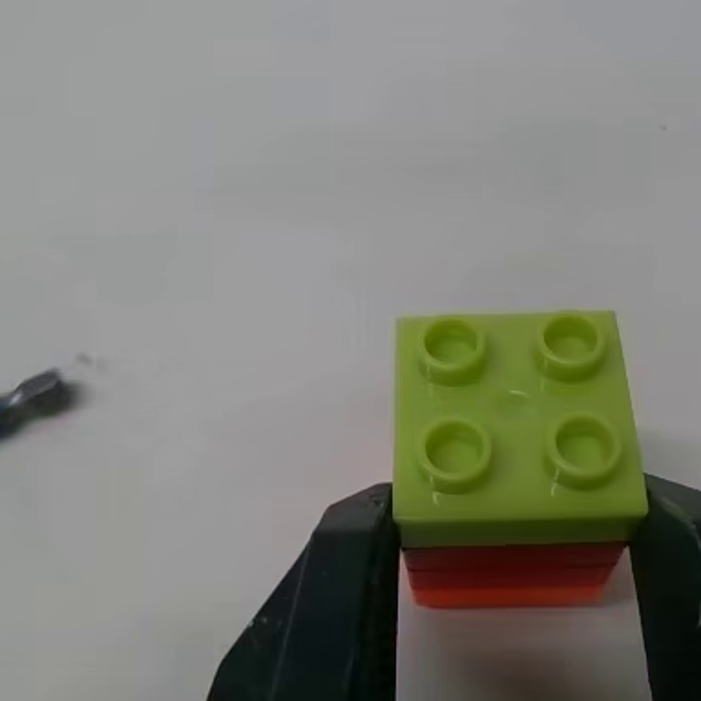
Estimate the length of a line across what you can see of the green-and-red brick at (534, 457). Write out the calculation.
Physical size ≈ 3.0 cm
Opposite edges: (394, 462), (639, 455)
Size in pixels = √((639 - 394)² + (462 - 455)²) = 245 px
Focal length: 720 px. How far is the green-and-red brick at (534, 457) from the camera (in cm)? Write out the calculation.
Depth = focal length · physical size / size in pixels = 720 · 3.0 / 245 = 8.8 cm
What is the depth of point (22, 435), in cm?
13.9
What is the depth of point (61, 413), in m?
0.142
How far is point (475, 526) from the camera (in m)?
0.085
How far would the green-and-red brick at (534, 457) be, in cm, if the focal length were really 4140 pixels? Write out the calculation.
Depth = focal length · physical size / size in pixels = 4140 · 3.0 / 245 = 50.7 cm
